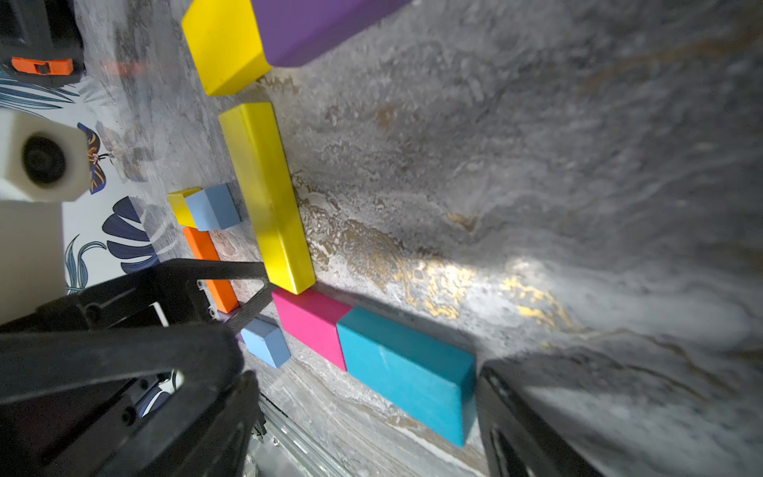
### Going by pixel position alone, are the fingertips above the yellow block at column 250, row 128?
No.

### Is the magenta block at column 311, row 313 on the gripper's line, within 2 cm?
No

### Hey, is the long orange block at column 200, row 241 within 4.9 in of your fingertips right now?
No

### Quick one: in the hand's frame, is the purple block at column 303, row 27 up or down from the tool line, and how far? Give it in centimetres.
In the tool frame, the vertical correction needed to align with the purple block at column 303, row 27 is 10.3 cm up.

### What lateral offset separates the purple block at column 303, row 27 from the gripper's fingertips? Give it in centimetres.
About 2.0 cm to the left, I think.

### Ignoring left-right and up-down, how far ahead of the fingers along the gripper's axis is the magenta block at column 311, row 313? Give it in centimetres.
4.3 cm in the pointing direction.

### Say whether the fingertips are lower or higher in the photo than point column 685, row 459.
The fingertips are higher in the photo.

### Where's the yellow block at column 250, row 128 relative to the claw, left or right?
I'd say left.

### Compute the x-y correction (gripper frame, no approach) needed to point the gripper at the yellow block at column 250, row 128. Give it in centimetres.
To line the gripper up with the yellow block at column 250, row 128 in its own frame, it should move 5.4 cm to the left and 7.4 cm up.

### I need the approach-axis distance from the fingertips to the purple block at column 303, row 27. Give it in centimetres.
Roughly 3.1 cm.

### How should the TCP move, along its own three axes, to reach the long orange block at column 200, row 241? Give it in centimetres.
You'd move 16.7 cm to the left, 3.5 cm down and 16.6 cm forward.

